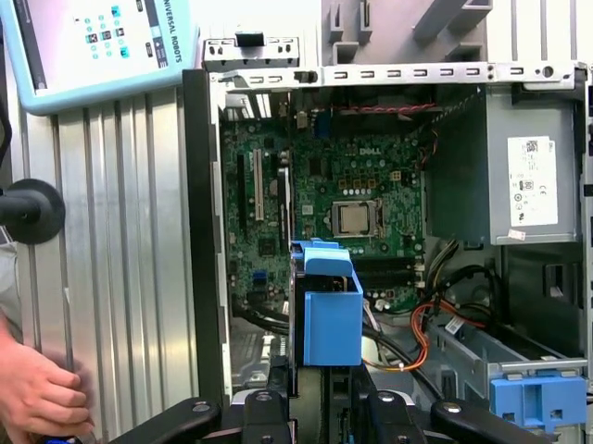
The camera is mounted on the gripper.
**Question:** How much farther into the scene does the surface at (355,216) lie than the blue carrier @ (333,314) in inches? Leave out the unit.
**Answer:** 12.9

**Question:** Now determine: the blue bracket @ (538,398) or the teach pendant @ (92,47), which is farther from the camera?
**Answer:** teach pendant

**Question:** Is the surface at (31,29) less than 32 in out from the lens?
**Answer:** yes

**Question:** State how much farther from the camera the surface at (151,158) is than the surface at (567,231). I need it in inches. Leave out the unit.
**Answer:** 5.6

